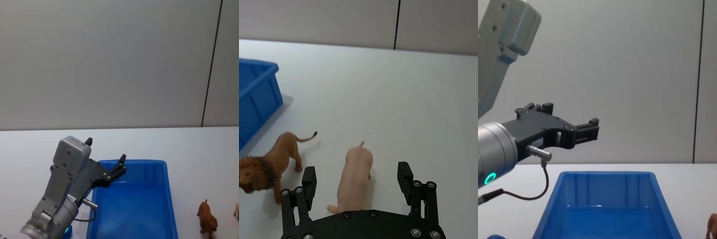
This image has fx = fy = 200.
### For this image, determine the depth of the pig located at x=354, y=174. In mm, please. Digits only.
199

### depth from camera for the lion located at x=272, y=161
In mm, please. Digits only.
194

### From this vantage point, how far off is the surface at x=426, y=163 in mm? Digits only.
258

### Checking: how far is the surface at x=269, y=226 from my camera right now in mm? Digits only.
197

### Say the depth of the surface at x=429, y=225. In mm, please. Digits only.
104

